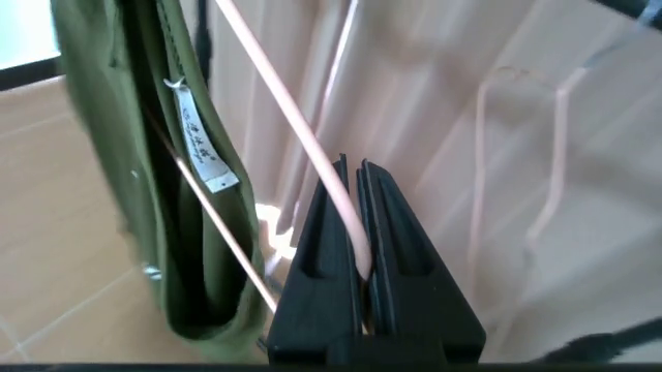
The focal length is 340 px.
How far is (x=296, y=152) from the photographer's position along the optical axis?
2.989ft

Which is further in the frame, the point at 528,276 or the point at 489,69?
the point at 528,276

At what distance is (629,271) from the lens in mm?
590

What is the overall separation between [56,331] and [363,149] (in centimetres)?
103.4

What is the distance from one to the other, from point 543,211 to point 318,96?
1.637 feet

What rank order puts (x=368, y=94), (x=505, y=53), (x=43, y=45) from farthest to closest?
(x=43, y=45) > (x=368, y=94) > (x=505, y=53)

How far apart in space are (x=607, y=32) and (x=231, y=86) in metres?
0.76

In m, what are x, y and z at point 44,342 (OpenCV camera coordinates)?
(-0.815, 0.440, 0.954)

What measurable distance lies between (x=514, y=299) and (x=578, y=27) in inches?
23.62

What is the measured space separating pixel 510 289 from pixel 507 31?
57.3 centimetres

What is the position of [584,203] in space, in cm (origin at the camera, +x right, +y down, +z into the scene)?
(42.8, 2.4, 56.1)

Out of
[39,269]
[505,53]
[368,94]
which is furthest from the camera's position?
[39,269]

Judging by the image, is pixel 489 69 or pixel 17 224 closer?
pixel 489 69

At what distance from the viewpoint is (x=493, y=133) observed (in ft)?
1.89

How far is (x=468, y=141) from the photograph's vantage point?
24.03 inches

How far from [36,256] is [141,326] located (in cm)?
43.3

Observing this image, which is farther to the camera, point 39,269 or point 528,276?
point 39,269

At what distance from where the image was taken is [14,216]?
1.15 meters

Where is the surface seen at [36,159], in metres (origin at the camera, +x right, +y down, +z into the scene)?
(-1.133, -0.113, 1.285)

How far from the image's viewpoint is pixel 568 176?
1.801ft

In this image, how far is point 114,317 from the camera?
102.2 centimetres

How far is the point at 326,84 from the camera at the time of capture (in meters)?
0.71

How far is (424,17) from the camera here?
522 mm
